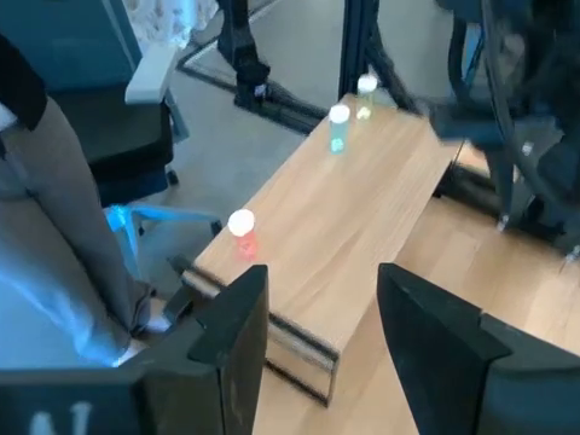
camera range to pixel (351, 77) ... 63.4 centimeters
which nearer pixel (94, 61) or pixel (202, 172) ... Pixel (94, 61)
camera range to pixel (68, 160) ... 80.4 centimeters
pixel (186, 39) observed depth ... 273.8 centimeters
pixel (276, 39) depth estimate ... 270.7 centimeters
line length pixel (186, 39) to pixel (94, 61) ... 183.6 centimeters
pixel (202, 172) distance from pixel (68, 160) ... 112.3 centimeters
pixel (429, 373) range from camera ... 7.6 centimeters
